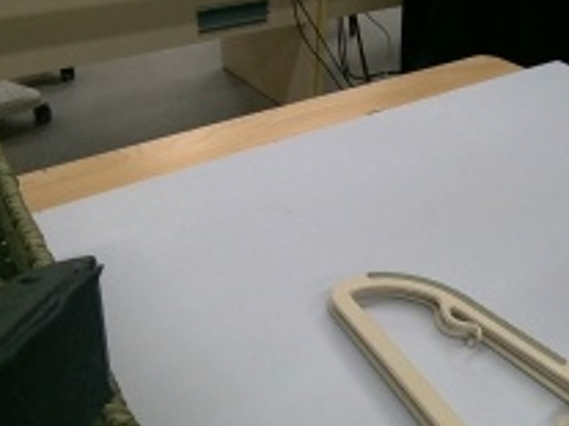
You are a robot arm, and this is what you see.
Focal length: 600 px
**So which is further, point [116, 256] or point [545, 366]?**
point [116, 256]

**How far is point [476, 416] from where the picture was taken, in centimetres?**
28.8 cm

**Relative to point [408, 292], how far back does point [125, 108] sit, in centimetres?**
160.4 cm

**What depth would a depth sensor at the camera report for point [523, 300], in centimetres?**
35.8 cm

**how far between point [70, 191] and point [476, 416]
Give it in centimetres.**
35.3 cm

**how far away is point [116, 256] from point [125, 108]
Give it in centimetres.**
165.9 cm

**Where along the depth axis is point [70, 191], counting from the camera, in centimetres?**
48.6 cm

